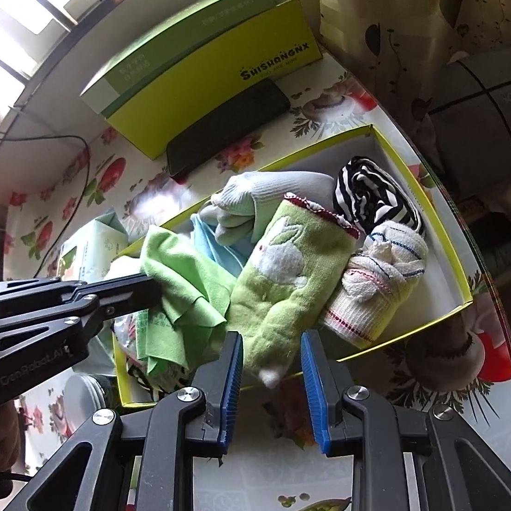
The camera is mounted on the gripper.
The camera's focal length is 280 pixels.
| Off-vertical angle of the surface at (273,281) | 66 degrees |
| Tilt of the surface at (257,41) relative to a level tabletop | 90 degrees |
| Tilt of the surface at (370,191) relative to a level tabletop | 17 degrees |
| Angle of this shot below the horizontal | 57 degrees |
